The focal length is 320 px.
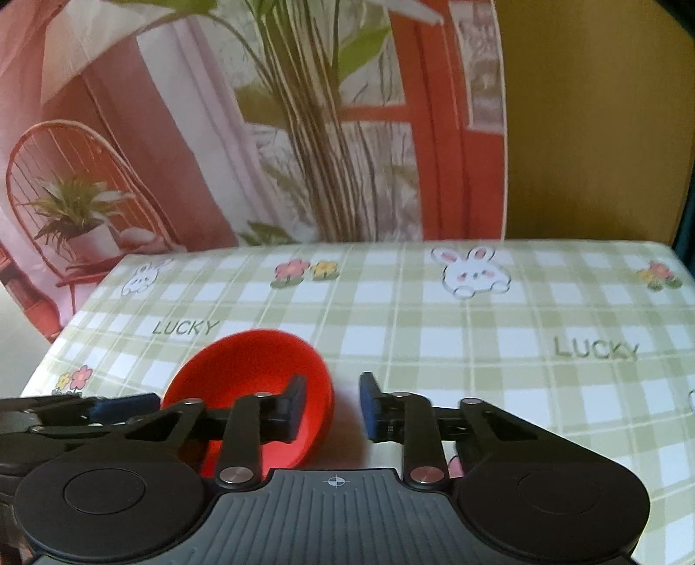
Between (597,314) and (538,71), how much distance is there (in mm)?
256

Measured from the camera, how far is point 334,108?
30.9cm

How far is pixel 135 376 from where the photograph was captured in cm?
29.5

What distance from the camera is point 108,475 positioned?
4.7cm

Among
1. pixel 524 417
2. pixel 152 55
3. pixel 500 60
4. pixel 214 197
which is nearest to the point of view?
pixel 524 417

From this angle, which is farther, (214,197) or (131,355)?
(214,197)

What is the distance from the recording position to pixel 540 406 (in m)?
0.189

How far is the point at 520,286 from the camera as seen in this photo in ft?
0.922

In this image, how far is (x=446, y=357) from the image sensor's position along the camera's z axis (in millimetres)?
244

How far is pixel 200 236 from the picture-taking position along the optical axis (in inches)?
19.61

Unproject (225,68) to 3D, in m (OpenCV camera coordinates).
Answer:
(-0.120, -0.264, 0.280)

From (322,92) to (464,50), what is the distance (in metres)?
0.159

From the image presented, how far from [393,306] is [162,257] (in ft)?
1.356

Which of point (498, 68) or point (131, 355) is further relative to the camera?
point (131, 355)

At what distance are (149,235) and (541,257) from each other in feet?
1.972

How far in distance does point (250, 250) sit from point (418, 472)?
419mm

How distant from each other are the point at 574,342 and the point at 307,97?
1.166 feet

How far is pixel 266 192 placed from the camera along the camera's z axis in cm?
41.4

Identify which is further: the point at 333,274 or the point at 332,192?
the point at 332,192

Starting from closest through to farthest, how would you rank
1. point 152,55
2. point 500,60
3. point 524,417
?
point 524,417
point 500,60
point 152,55

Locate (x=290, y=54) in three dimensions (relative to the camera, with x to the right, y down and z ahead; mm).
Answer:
(-43, -257, 263)

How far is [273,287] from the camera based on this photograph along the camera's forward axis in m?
0.358

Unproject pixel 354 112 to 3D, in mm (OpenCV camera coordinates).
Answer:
(24, -206, 308)
